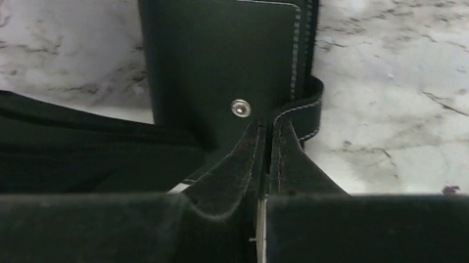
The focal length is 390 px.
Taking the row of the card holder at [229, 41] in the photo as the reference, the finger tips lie below it.
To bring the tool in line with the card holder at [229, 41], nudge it left.
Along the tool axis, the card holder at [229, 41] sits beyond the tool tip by 2.9 cm.
